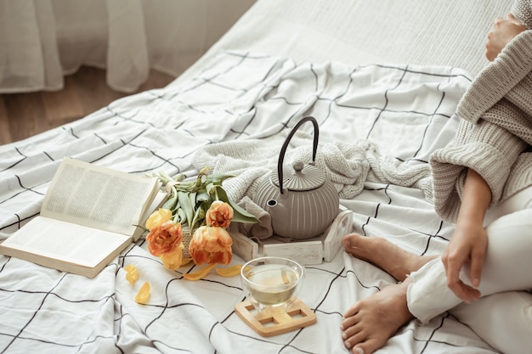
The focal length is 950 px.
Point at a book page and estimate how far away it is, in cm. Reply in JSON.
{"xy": [98, 197], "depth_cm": 169.2}
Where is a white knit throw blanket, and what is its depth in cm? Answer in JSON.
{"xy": [300, 148], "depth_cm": 180.0}
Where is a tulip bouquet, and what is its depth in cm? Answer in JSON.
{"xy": [196, 221], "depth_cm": 160.4}
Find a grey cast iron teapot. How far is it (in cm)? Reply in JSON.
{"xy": [298, 194], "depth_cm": 158.2}
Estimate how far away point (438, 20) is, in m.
2.03
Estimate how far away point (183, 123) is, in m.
2.06
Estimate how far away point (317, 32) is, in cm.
225.8
